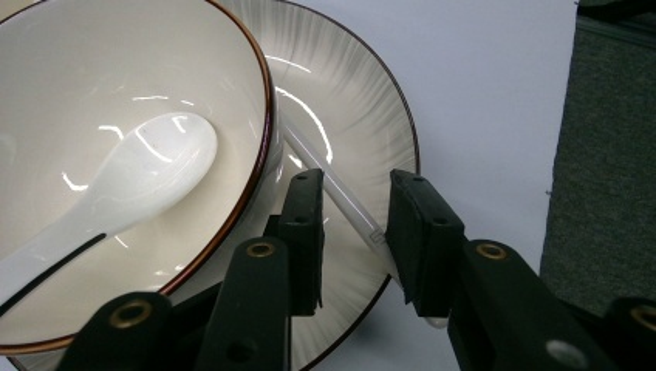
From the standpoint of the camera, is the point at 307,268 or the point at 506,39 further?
the point at 506,39

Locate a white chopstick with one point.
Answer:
(333, 189)

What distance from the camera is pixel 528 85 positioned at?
199mm

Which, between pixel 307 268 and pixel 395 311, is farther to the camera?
pixel 395 311

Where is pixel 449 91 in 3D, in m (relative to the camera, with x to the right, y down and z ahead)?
(0.073, -0.056, 0.201)

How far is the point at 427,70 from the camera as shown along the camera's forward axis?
206 millimetres

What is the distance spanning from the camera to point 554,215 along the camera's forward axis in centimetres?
85.6

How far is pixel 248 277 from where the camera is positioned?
0.062 meters

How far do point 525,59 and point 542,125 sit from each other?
0.046 meters

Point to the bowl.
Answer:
[234, 93]

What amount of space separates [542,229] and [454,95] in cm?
8.9

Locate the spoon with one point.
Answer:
(132, 186)

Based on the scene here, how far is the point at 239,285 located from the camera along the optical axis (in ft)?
0.197

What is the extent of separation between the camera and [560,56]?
8.07 inches

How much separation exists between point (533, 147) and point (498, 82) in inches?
1.75

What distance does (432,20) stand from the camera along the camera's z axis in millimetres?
217

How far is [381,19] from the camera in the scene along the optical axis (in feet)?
0.717

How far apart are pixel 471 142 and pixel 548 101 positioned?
0.055m

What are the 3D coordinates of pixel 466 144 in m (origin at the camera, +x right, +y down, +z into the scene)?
(0.079, -0.023, 0.190)
